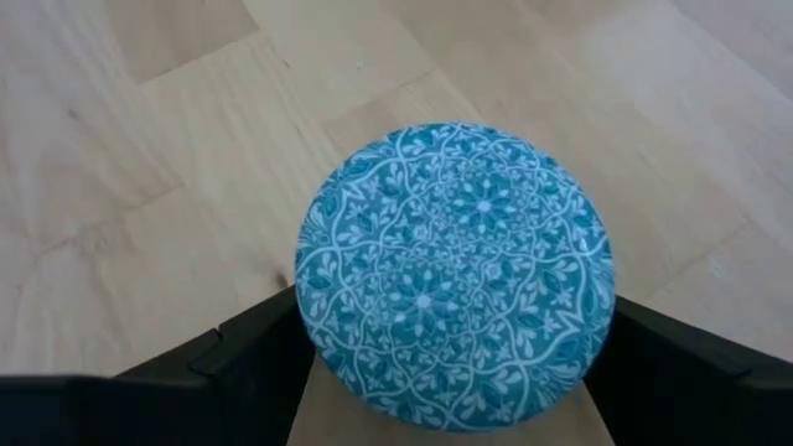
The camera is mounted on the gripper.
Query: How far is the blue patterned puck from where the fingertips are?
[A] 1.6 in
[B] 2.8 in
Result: A
